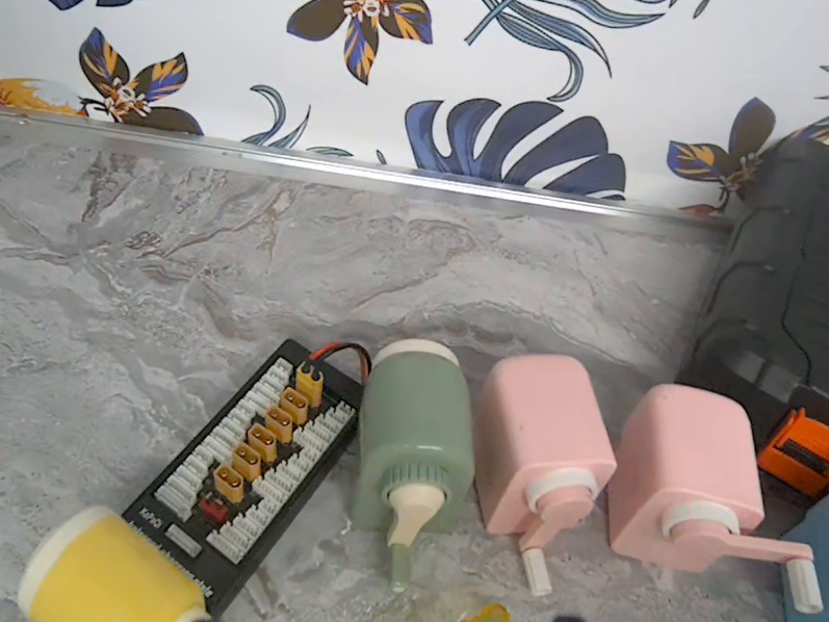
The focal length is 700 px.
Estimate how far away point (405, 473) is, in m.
0.33
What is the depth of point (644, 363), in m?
0.48
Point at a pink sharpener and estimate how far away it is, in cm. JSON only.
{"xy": [685, 503], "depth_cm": 34.0}
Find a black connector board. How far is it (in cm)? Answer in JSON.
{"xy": [213, 535], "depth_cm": 35.3}
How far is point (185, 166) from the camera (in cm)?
55.7
